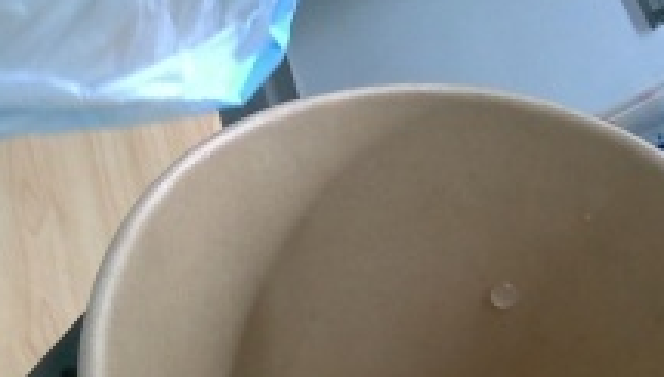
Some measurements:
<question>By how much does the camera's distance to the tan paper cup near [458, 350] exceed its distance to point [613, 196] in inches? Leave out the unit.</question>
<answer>1.4</answer>
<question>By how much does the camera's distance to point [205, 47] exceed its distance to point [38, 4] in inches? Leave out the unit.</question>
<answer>1.1</answer>
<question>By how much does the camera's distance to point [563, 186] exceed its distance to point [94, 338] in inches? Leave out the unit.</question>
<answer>1.2</answer>
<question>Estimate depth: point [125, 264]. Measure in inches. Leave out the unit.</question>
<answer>3.0</answer>
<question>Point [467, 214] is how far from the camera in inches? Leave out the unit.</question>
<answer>4.4</answer>
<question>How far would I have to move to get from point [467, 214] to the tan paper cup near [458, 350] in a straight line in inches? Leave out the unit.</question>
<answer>1.3</answer>
